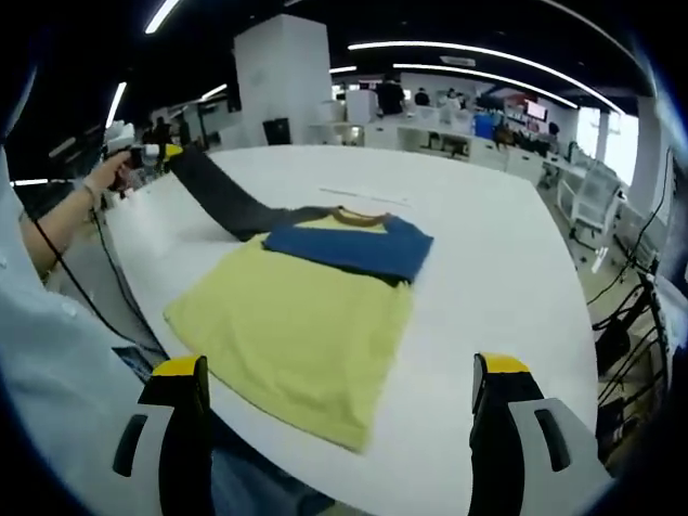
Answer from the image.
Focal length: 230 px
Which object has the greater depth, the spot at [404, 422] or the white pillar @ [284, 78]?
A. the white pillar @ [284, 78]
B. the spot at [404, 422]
A.
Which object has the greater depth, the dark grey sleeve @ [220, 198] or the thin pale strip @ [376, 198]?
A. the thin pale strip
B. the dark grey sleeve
A.
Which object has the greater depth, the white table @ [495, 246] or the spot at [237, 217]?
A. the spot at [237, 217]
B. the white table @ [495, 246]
A.
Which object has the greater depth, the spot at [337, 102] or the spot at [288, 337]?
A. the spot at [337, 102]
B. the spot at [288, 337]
A.
